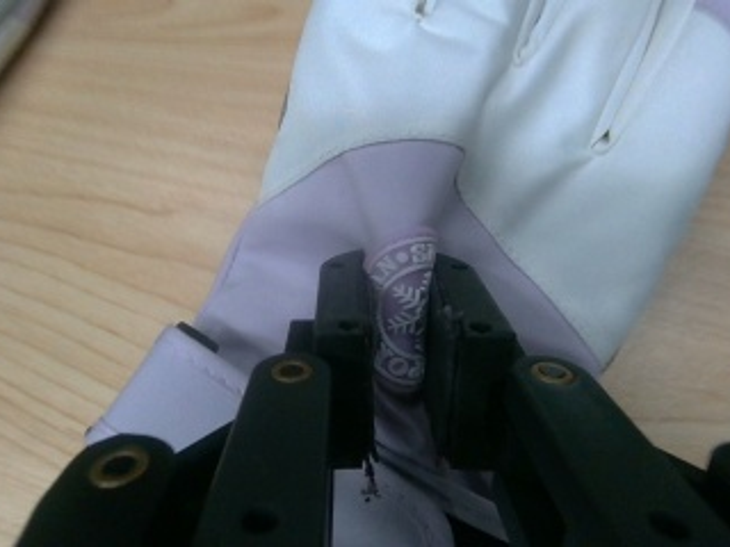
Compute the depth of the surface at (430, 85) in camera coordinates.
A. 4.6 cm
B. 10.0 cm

B

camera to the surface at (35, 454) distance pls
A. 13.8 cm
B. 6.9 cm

A

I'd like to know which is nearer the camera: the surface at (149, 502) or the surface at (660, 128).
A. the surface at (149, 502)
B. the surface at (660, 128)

A

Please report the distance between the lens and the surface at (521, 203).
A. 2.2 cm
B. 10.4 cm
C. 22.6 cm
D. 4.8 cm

B

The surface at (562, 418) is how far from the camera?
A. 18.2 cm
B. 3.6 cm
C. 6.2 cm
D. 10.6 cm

C

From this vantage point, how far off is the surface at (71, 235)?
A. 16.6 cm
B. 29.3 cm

A

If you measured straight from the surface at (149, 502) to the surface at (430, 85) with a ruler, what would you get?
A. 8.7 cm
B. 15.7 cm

A

